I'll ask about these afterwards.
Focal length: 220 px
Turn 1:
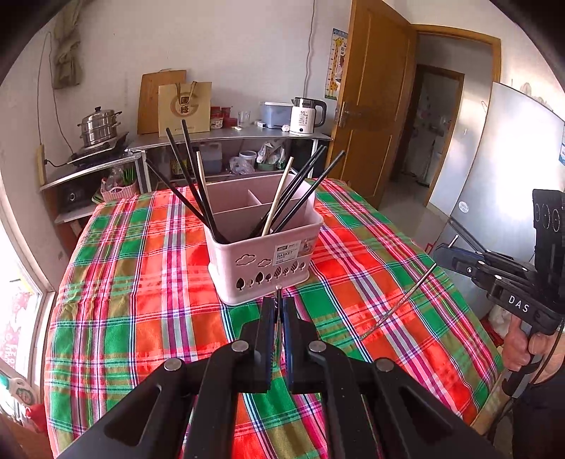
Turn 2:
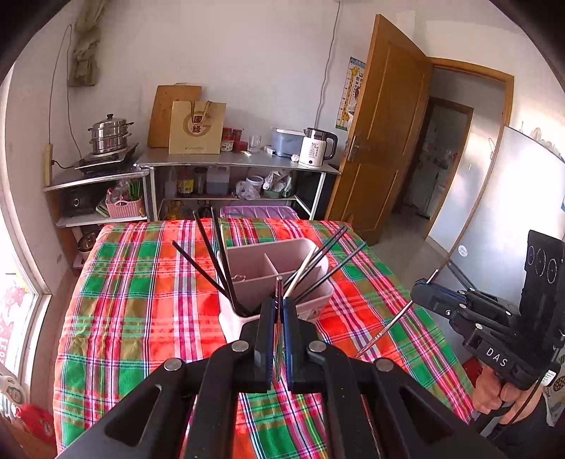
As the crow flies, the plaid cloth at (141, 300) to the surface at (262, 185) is 1330 mm.
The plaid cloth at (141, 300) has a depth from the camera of 329 mm.
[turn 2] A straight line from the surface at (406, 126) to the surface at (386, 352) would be 1706 mm long.
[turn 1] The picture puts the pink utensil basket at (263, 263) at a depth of 274 mm.
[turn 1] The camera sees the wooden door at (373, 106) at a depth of 1200 mm.
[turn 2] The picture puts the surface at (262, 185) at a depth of 1534 mm.
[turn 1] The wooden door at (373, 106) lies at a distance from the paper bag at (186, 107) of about 1247 mm.
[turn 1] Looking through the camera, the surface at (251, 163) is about 1458 mm away.
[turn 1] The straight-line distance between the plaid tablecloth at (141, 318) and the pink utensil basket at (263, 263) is 192 mm.
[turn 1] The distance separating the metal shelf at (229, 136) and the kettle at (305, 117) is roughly 444 mm.
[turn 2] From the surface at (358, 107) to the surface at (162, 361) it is 1466 mm.
